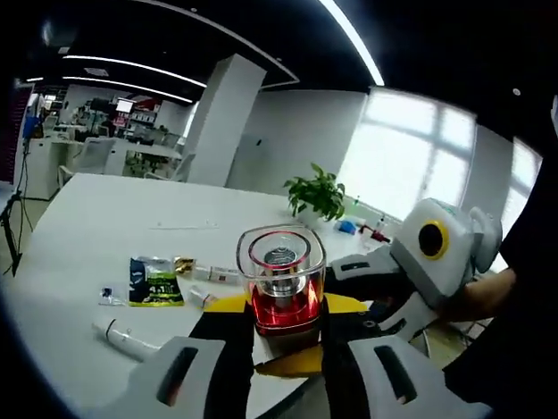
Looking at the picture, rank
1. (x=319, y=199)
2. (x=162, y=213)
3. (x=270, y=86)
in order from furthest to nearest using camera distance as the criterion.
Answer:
1. (x=270, y=86)
2. (x=319, y=199)
3. (x=162, y=213)

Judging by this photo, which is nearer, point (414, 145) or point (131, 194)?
point (131, 194)

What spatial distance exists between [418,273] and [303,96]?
3803 mm

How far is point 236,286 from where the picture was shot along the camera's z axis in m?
0.429

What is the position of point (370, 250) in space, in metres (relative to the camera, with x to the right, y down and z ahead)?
(0.559, 0.254, 1.047)

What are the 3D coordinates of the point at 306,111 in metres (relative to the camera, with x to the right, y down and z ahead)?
(0.492, -1.783, 3.075)

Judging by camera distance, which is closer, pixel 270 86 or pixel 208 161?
pixel 208 161

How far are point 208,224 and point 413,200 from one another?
233.3cm

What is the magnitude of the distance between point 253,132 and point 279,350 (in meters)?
4.297

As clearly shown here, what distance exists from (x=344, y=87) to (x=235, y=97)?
190.0cm

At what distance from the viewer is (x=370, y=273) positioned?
0.134 metres

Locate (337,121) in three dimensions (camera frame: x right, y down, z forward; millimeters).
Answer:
(920, -1415, 2684)

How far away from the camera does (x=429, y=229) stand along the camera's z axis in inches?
3.82

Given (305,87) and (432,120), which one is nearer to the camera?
(432,120)

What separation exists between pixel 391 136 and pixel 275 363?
2818mm

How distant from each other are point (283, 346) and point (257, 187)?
3.670m

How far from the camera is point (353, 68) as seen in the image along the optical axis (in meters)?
2.250

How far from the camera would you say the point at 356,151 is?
250.2cm

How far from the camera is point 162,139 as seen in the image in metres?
3.093

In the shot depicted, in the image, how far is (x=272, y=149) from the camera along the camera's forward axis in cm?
351.2

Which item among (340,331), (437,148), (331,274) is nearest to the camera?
(340,331)

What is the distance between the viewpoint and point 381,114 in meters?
2.231

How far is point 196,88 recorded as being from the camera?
4581 millimetres
